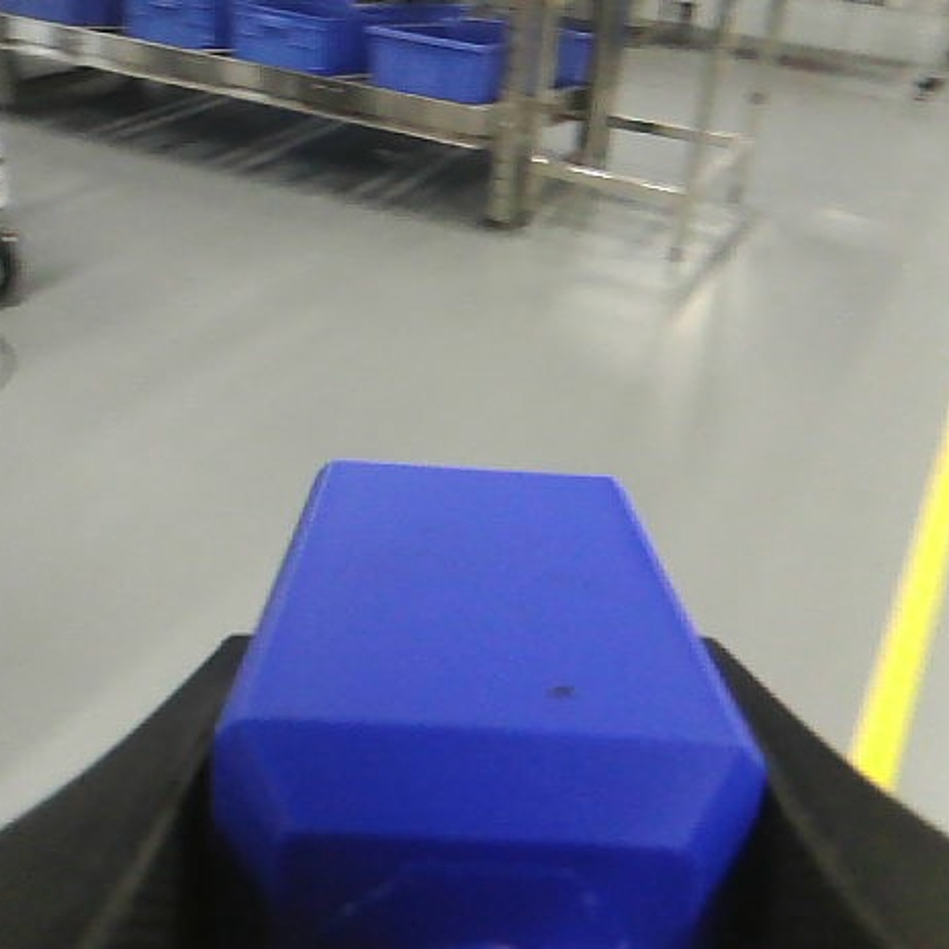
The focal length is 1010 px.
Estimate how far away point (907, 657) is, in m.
1.575
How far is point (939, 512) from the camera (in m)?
1.894
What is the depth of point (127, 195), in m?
2.966
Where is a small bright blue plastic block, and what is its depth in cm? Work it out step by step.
Position in the image: (483, 747)
Edge pixels: (221, 721), (741, 721)
Size in pixels = 741 - 221 = 520 px
Actual size ≈ 4.5 cm
Depth = focal length · actual size / size in pixels = 1010 · 4.5 / 520 = 8.7 cm
